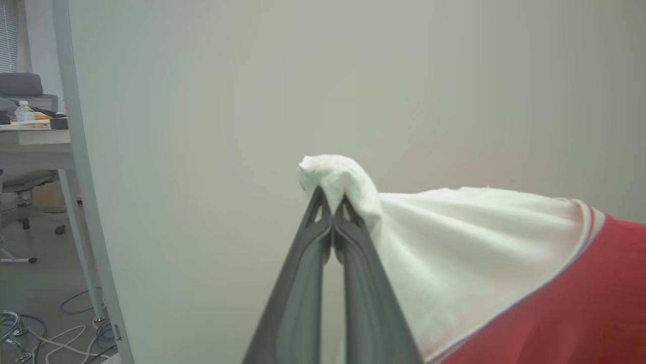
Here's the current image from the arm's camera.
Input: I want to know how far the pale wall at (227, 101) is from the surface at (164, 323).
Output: 14 inches
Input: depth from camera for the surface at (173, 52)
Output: About 12 inches from the camera.
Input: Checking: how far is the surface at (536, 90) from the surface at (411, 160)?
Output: roughly 7 inches
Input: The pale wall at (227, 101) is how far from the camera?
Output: Somewhere near 12 inches.
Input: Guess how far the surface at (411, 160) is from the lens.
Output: Looks like 12 inches.
